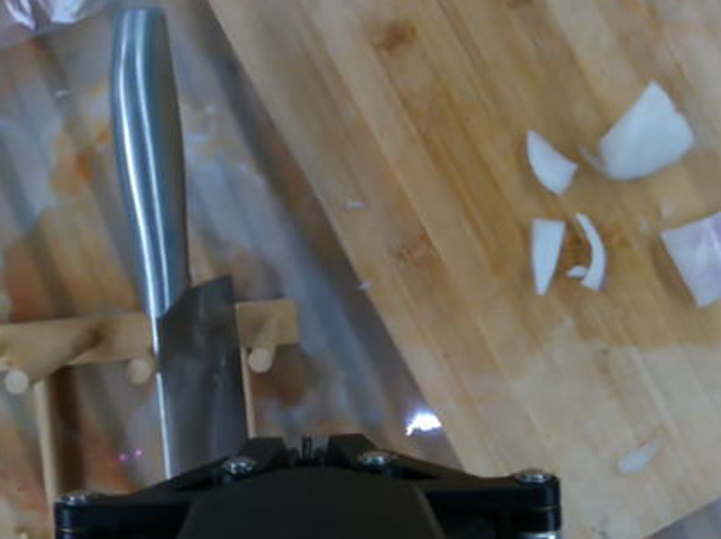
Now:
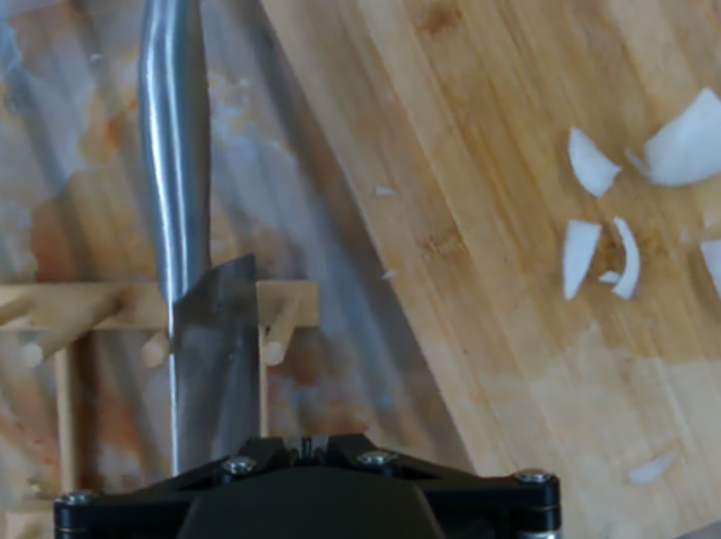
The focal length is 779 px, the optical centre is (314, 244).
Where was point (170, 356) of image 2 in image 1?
[157, 375]
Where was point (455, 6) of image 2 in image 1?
[409, 24]
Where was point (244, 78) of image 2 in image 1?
[210, 105]
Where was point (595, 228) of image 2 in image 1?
[559, 226]
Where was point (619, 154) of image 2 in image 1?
[575, 153]
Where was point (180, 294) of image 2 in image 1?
[163, 310]
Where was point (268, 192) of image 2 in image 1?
[241, 214]
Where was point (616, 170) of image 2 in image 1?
[573, 167]
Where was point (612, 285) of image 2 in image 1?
[581, 279]
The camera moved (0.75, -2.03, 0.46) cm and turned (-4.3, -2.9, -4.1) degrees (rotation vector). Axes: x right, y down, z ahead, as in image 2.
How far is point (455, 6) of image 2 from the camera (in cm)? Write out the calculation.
Match in image 1: (409, 24)
Lens distortion: small
Corrected for the turn = (409, 24) rotated by (4.3, 2.9, 4.1) degrees = (470, -34)
Parallax in y = -34 − 6 = -40 px
Pixels from centre = -34 − 244 = -278 px
Depth = (focal length × move down − pixels from centre × move ahead) / parallax = (779 × (-2.03) − (-278) × 0.46) / (-40) = (-1581.37 − (-127.88)) / (-40) = -1453.49 / (-40) = 36.3 cm
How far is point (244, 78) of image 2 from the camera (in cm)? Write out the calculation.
Match in image 1: (210, 105)
Lens distortion: small
Corrected for the turn = (210, 105) rotated by (4.3, 2.9, 4.1) degrees = (261, 39)
Parallax in y = 39 − 78 = -39 px
Pixels from centre = 39 − 244 = -205 px
Depth = (focal length × move down − pixels from centre × move ahead) / parallax = (779 × (-2.03) − (-205) × 0.46) / (-39) = (-1581.37 − (-94.3)) / (-39) = -1487.07 / (-39) = 38.1 cm
